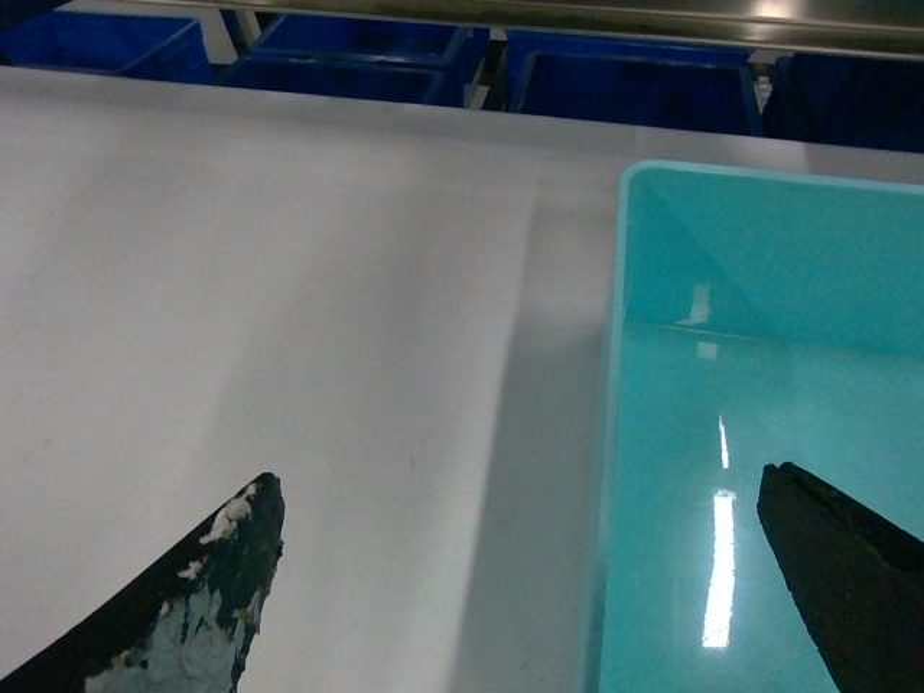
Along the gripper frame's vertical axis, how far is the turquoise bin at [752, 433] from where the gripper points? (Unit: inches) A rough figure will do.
4 inches down.
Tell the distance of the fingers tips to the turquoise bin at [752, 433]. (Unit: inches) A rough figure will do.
~8 inches.
